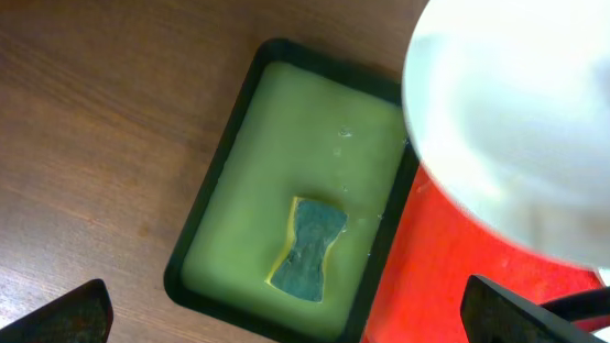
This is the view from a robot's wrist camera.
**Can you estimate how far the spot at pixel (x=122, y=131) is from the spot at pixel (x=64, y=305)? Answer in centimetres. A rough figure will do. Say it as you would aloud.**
Thirty-three centimetres

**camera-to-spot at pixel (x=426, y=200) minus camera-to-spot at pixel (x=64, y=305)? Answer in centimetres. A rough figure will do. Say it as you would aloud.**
Thirty-one centimetres

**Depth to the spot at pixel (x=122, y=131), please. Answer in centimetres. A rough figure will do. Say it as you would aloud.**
Thirty-six centimetres

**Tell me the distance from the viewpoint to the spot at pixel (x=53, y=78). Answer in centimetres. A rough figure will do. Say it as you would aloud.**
Thirty-six centimetres

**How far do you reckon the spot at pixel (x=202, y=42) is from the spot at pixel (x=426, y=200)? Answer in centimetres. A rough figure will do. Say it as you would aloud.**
Thirty centimetres

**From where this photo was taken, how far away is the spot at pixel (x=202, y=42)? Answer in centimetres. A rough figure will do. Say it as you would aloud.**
Thirty-nine centimetres

